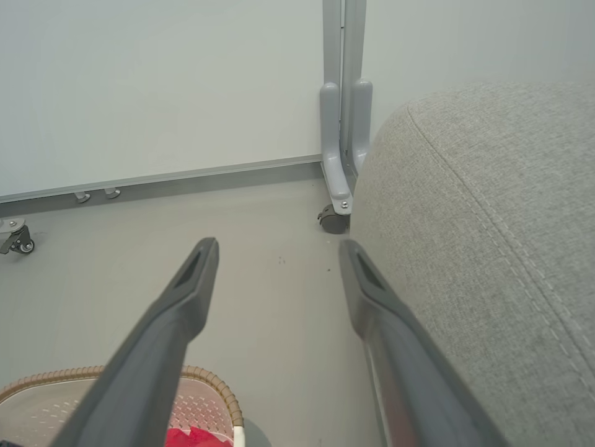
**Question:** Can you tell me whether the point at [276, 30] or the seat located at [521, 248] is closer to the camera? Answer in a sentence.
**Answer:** Between the seat located at [521, 248] and the point at [276, 30], the nearer to the camera turns out to be the seat located at [521, 248].

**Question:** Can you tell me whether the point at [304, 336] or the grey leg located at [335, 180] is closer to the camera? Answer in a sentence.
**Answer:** Between the grey leg located at [335, 180] and the point at [304, 336], the nearer to the camera turns out to be the point at [304, 336].

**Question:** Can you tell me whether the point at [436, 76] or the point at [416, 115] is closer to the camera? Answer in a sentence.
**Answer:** Between the point at [416, 115] and the point at [436, 76], the nearer to the camera turns out to be the point at [416, 115].

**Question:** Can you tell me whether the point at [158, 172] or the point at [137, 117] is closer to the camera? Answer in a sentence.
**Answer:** Between the point at [137, 117] and the point at [158, 172], the nearer to the camera turns out to be the point at [137, 117].

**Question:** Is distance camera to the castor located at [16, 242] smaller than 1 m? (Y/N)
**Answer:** Y

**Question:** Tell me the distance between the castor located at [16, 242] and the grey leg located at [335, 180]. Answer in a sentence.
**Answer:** The grey leg located at [335, 180] lies at a distance from the castor located at [16, 242] of about 0.734 m.

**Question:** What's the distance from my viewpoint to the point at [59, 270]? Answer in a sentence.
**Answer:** The distance from the camera to the point at [59, 270] is 0.613 m.

